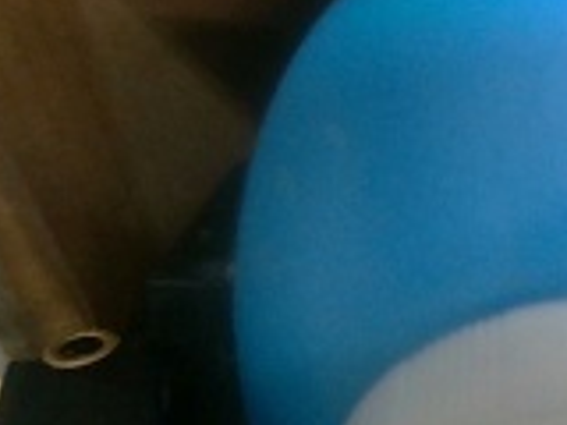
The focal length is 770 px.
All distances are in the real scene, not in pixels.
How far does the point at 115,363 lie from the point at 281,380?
0.051 ft

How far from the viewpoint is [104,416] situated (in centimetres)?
7.2

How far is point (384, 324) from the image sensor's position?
0.071 meters

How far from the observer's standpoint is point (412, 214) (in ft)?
0.230

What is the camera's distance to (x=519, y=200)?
0.066 metres

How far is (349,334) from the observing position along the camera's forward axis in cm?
7.3

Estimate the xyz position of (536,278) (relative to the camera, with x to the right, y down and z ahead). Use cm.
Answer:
(2.2, 0.6, 6.5)

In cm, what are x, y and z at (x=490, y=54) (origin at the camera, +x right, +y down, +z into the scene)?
(1.9, -1.4, 6.8)

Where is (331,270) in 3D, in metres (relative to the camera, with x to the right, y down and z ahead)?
(0.005, 0.006, 0.074)

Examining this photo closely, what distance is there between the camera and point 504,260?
0.218 feet

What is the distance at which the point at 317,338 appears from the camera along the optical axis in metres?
0.075

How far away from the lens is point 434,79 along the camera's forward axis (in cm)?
7.0

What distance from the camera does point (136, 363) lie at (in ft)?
0.255
